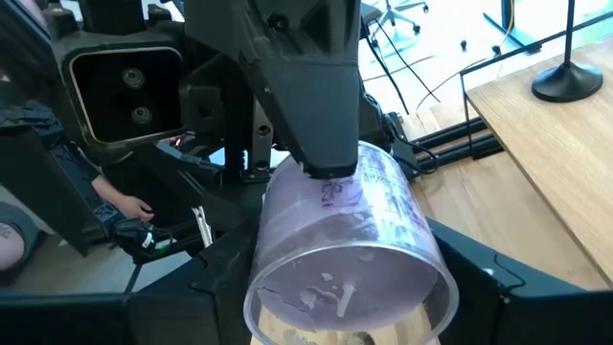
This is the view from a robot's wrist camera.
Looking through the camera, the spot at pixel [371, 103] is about 50.5 cm away.
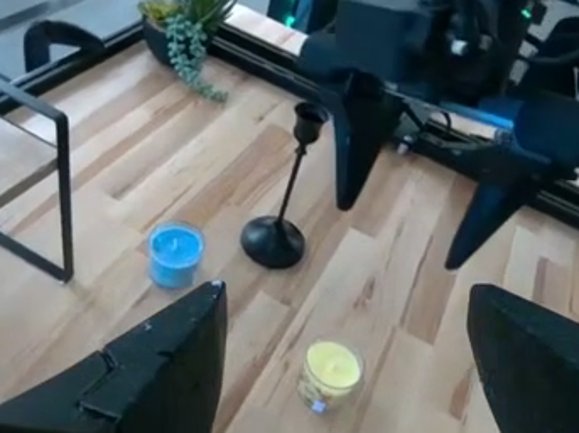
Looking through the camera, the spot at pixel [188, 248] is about 51.7 cm away.
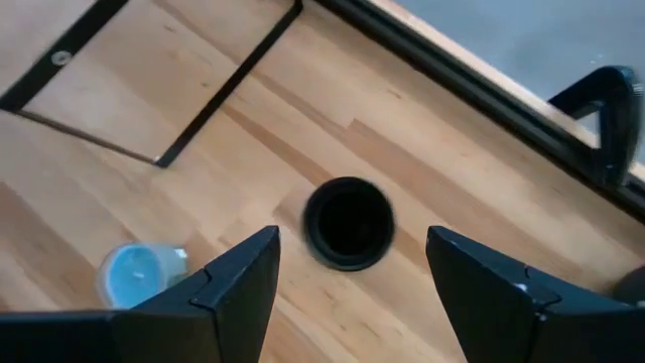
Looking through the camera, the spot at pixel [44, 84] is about 16.4 cm away.
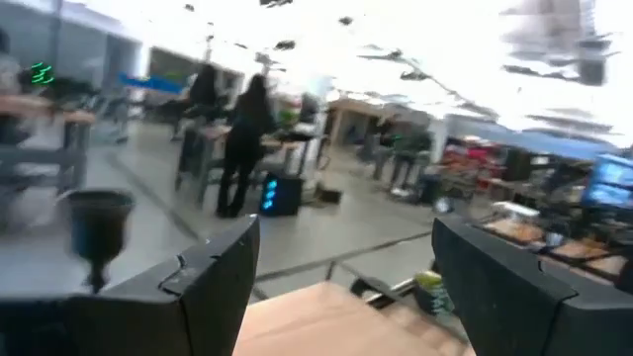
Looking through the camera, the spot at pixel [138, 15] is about 421.3 cm away.
